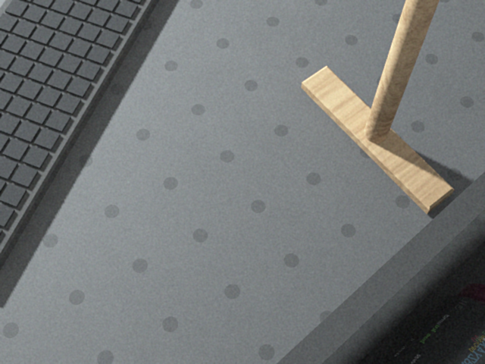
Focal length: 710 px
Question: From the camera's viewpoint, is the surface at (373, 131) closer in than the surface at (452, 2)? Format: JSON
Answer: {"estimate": true}

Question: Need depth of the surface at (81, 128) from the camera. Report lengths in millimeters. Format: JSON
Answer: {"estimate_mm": 618}

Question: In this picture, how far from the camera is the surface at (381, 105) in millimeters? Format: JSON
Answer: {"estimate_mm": 560}

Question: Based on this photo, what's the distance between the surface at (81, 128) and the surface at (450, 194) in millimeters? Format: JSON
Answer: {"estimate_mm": 320}

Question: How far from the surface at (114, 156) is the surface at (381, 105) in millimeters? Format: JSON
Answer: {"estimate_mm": 230}

